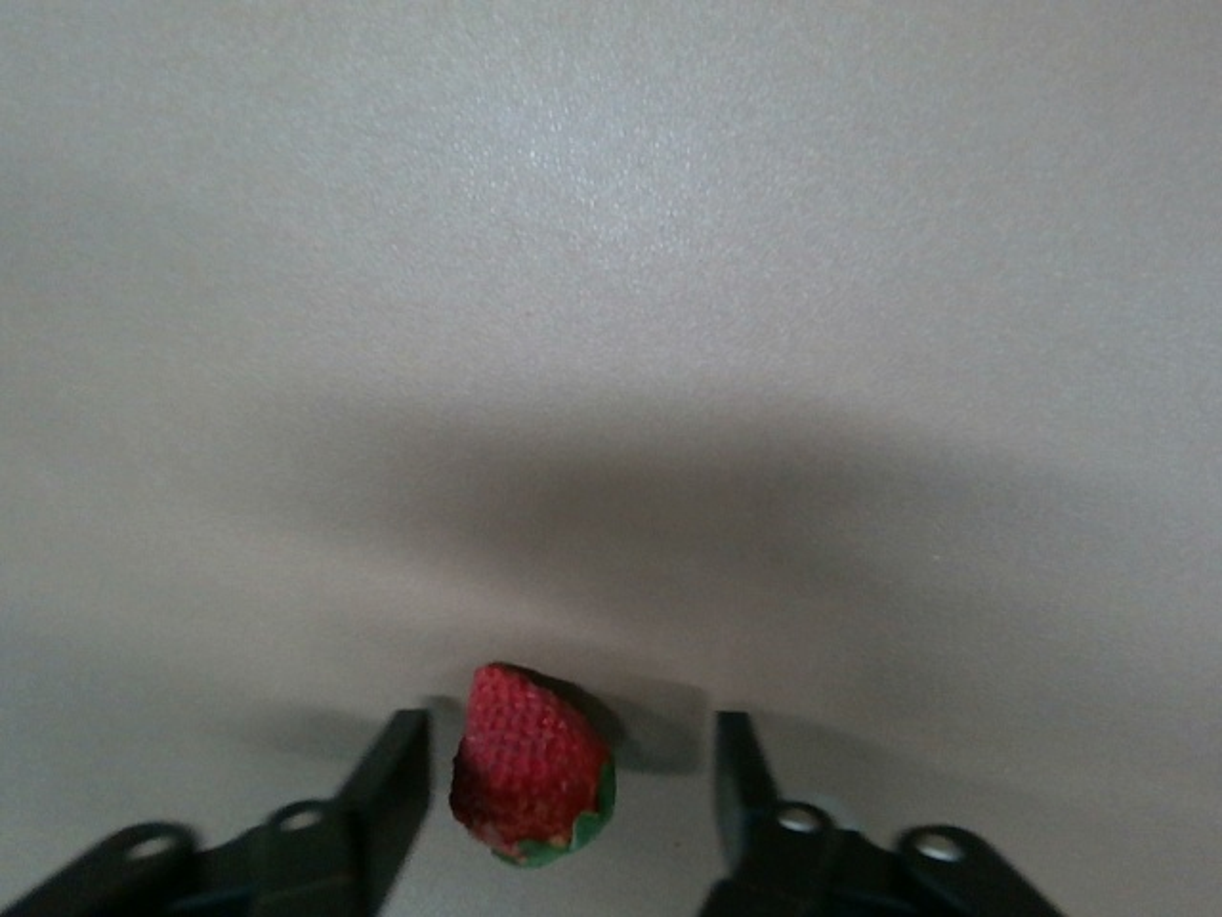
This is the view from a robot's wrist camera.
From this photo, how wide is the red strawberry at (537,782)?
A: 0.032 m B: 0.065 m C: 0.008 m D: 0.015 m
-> A
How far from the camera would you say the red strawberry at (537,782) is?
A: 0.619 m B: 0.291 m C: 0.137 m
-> C
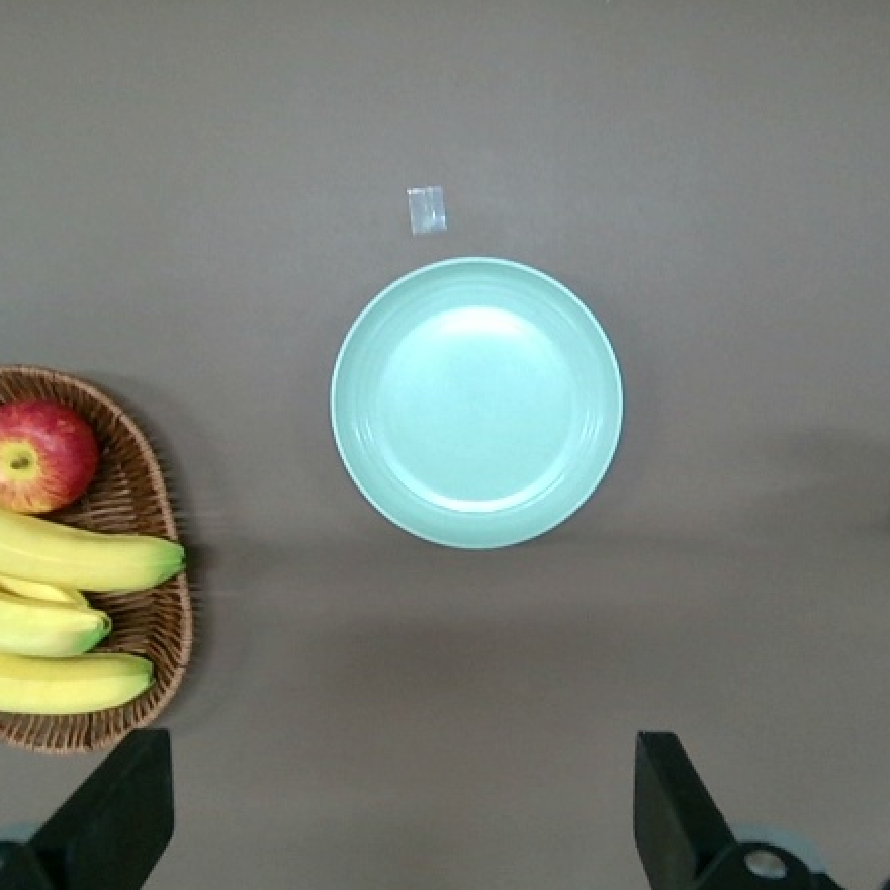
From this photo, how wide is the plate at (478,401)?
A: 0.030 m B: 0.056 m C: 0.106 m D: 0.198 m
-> D
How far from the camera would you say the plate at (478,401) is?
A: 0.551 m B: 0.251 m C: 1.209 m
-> A
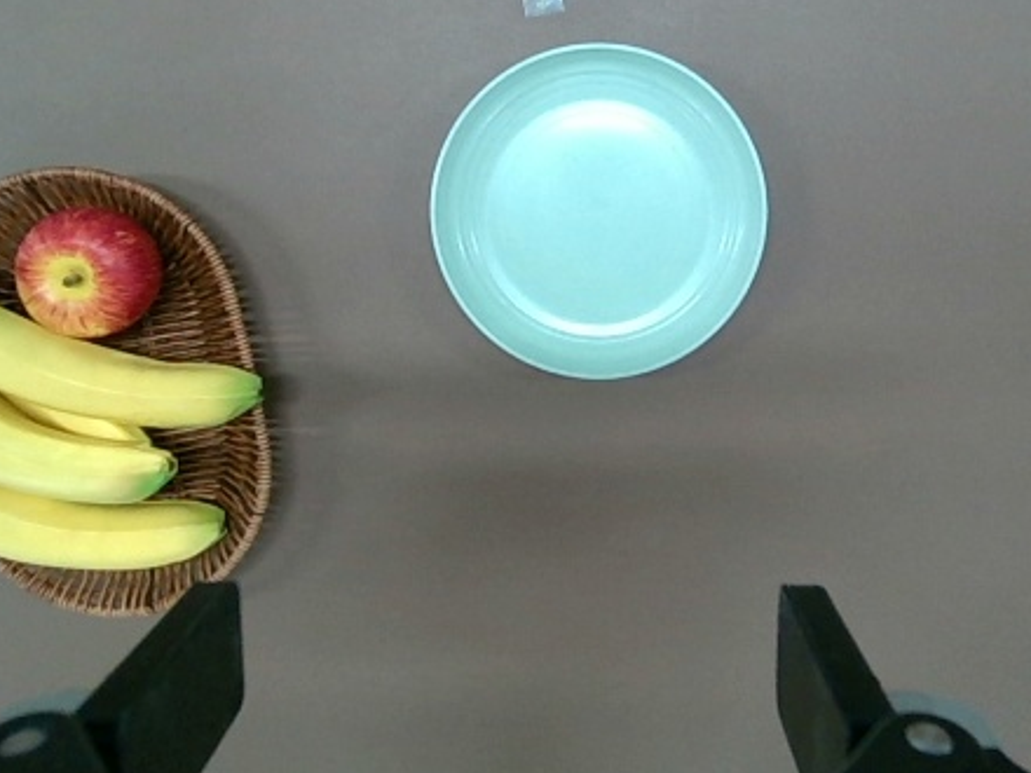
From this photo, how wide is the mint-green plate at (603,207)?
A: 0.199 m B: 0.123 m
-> A
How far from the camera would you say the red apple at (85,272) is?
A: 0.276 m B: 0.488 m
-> B
